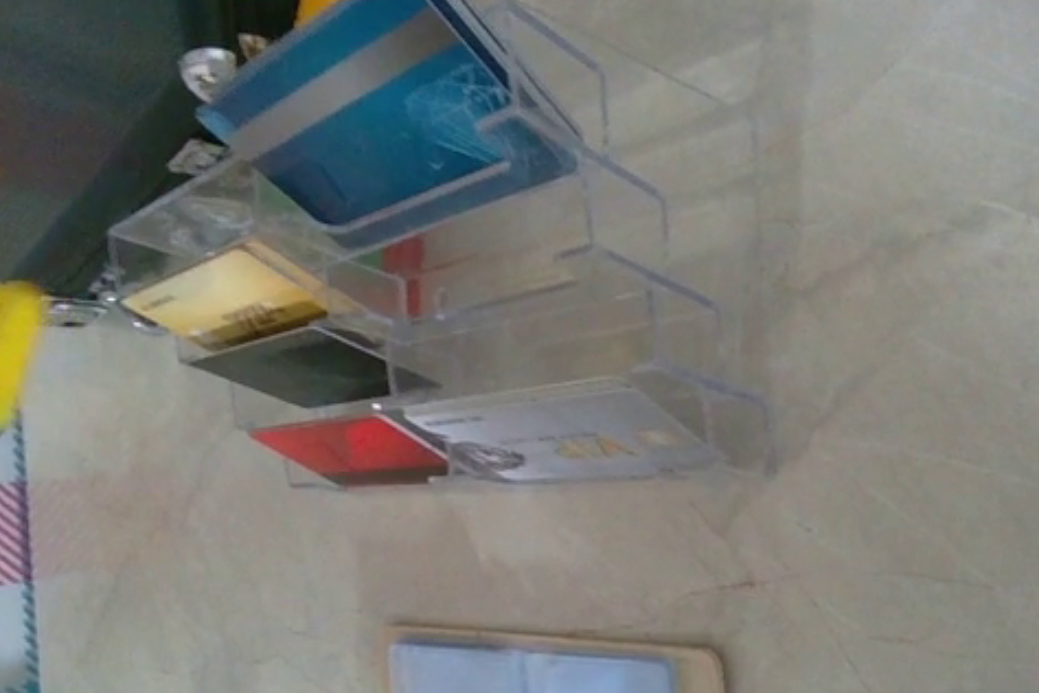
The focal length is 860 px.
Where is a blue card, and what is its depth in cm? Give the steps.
Pixel: (375, 112)
Opposite edges: (309, 26), (457, 211)
Size in pixels = sqrt((457 - 309)^2 + (211 - 26)^2) = 237 px
Real size ≈ 5.3 cm
Depth = focal length * real size / size in pixels = 860 * 5.3 / 237 = 19.2 cm
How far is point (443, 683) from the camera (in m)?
0.320
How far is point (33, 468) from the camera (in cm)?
66.5
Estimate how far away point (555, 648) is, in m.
0.293
